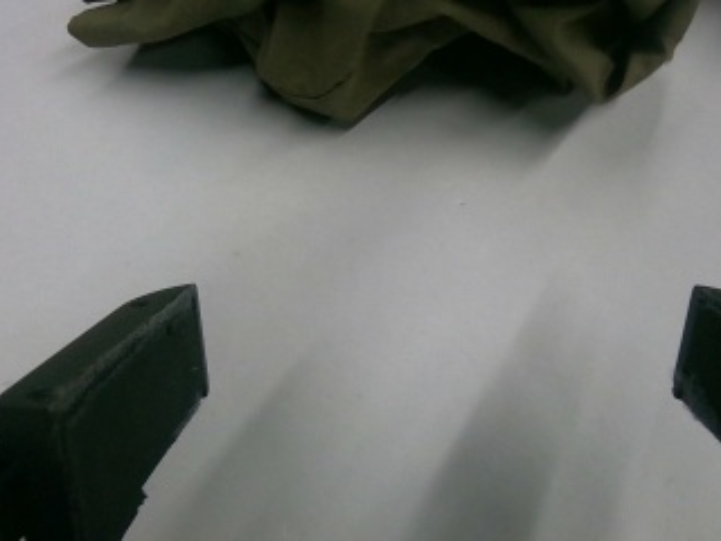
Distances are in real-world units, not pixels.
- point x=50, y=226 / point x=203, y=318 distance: 5.3 cm
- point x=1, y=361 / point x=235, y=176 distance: 7.8 cm
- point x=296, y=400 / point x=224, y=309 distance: 3.2 cm
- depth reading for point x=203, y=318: 13.2 cm
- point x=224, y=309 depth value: 13.5 cm
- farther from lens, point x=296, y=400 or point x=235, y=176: point x=235, y=176
